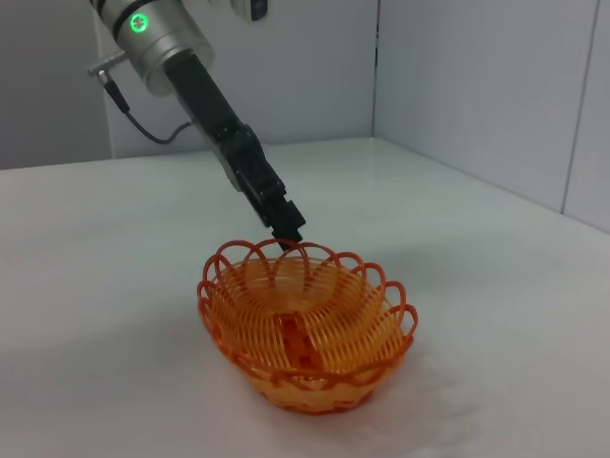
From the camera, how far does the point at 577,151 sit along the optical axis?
60.8 cm

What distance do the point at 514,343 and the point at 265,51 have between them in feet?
1.926

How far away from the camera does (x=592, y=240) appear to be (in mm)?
577

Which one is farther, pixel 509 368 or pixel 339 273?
pixel 339 273

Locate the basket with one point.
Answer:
(306, 334)

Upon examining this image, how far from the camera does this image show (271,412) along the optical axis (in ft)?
1.113

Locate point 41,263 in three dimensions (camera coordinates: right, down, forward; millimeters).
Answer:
(-220, 29, 518)

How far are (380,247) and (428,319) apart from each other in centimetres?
13.1

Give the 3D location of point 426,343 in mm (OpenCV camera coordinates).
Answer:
(80, 76, 406)

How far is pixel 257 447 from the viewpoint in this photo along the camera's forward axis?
0.314 metres

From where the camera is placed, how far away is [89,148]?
1.062 m

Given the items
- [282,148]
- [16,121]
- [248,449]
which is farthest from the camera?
[16,121]

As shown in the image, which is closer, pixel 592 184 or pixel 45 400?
pixel 45 400

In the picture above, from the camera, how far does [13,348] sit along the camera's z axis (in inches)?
15.66

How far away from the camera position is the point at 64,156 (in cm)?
110.3

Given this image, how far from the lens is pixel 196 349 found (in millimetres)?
397

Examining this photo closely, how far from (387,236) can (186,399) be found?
0.939 ft

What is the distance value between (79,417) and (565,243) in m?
0.439
